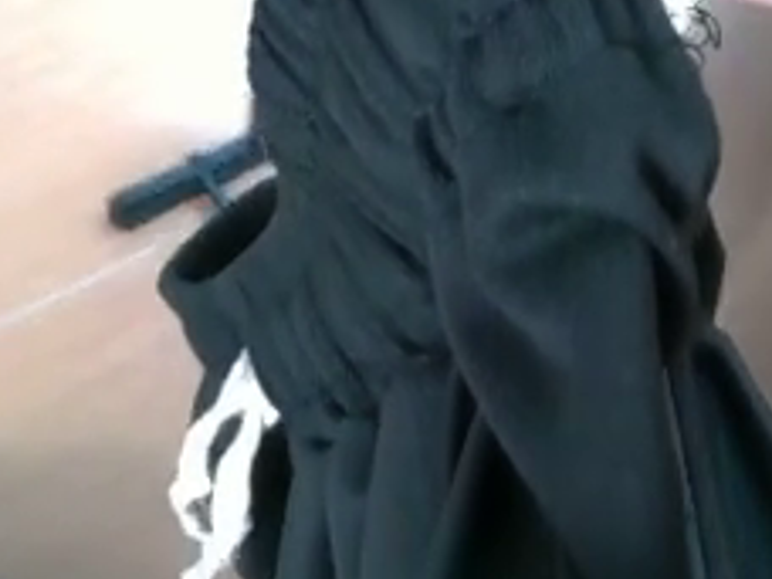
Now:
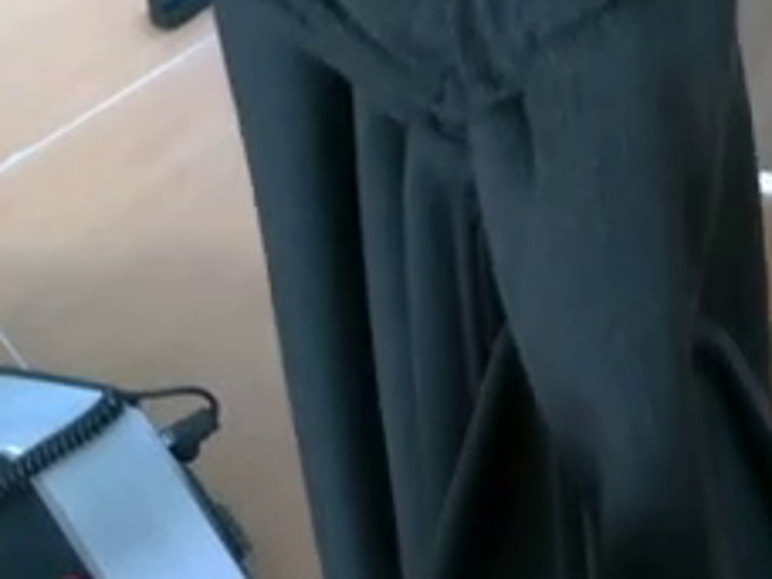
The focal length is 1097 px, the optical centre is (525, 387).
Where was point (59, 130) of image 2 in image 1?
[6, 318]
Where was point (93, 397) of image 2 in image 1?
out of view
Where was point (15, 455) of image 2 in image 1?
out of view
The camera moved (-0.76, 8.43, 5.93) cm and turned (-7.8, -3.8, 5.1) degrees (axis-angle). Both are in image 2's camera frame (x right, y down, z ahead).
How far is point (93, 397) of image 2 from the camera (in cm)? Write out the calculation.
Match in image 1: out of view, so can't triangulate
Depth ≈ 95.8 cm
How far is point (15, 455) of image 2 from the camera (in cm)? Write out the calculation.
Match in image 1: out of view, so can't triangulate
Depth ≈ 92.8 cm
